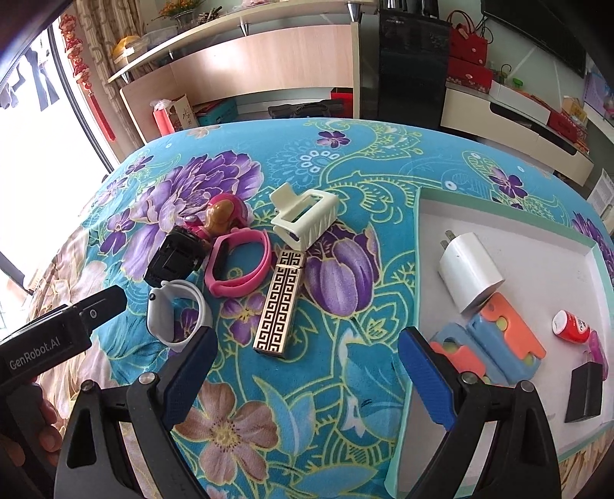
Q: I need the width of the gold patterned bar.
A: Around 0.021 meters.
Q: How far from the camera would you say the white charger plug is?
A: Around 0.122 meters.
